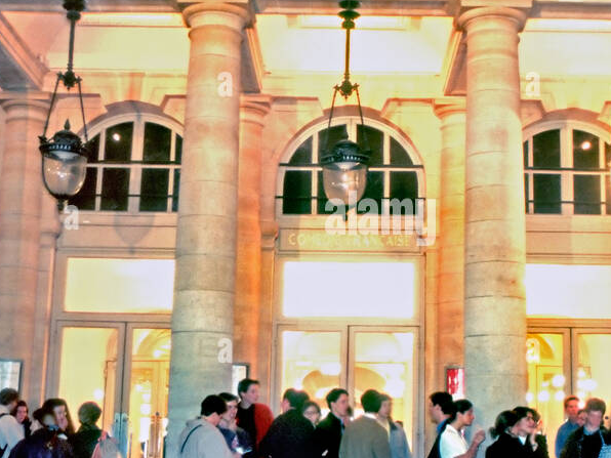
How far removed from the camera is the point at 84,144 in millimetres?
9683

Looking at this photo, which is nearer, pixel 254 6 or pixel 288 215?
pixel 254 6

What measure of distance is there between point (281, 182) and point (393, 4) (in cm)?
397

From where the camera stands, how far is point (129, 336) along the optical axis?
12450 mm

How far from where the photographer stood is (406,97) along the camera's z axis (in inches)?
501

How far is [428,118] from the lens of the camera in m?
12.8

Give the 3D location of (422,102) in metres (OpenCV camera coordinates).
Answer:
(1.75, -1.86, 12.77)

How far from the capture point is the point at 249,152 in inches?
496

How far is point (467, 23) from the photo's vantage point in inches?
369

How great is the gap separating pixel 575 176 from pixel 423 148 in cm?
234

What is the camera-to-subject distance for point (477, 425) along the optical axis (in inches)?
334

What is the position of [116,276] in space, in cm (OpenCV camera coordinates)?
(-269, 69, 1267)

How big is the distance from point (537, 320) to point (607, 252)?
1453 mm

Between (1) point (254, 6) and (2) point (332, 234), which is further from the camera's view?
(2) point (332, 234)

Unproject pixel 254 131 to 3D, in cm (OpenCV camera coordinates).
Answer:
(-71, -140, 1268)

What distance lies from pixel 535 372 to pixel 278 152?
16.2 feet

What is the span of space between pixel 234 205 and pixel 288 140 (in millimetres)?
3787

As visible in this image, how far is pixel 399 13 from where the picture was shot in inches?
384

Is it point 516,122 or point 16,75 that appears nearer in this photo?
point 516,122

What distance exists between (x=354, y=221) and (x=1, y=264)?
4.91m

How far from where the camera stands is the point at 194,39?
957 cm
